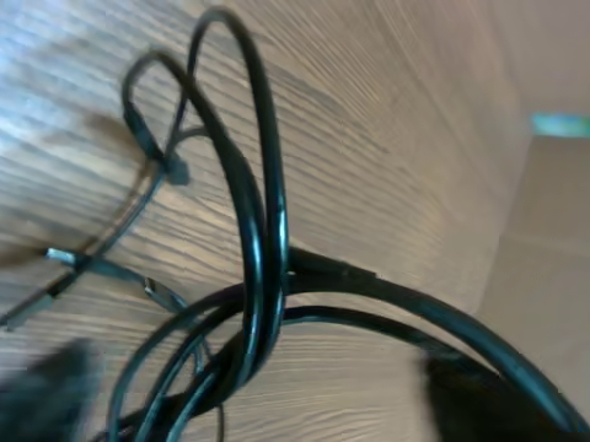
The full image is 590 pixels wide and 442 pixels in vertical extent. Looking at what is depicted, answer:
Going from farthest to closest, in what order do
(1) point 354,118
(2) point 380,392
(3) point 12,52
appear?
(2) point 380,392, (1) point 354,118, (3) point 12,52

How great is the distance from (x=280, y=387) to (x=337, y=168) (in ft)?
0.674

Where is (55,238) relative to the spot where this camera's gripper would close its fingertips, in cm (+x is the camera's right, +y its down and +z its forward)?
(-11.4, -2.5, 10.0)

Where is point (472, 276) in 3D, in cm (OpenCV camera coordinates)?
(30.7, 9.7, 71.6)

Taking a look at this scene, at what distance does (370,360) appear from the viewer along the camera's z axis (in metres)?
0.490

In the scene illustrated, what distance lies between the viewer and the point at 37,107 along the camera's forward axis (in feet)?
0.580

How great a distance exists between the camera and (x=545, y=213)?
78.2 cm

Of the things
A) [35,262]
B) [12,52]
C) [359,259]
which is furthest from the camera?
[359,259]

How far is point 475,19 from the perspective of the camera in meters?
0.514

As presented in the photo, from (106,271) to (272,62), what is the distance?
17.8cm

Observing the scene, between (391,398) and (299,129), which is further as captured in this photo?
(391,398)

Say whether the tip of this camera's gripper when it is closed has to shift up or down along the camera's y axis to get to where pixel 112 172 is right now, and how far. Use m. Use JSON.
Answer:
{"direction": "up", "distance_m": 0.060}

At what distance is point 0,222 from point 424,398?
671mm

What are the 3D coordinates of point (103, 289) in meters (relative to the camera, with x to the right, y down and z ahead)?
(-0.109, 0.039, 0.219)

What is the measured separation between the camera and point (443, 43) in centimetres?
46.3

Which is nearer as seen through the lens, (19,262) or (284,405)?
(19,262)

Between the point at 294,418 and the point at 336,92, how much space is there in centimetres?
30.9

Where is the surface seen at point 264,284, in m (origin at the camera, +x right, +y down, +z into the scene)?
(-0.007, 0.015, 0.092)

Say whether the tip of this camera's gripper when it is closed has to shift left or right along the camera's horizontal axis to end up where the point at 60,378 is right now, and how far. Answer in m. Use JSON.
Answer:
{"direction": "left", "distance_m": 0.041}

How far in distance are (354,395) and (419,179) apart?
0.269 m

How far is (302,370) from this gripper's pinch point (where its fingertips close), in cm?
31.3

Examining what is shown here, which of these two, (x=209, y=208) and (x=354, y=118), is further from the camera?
(x=354, y=118)

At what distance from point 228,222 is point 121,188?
82mm

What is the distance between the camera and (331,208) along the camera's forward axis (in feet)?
1.200

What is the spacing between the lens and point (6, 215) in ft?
0.576

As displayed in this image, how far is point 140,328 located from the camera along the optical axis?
24.3 centimetres

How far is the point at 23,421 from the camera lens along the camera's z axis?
0.223ft
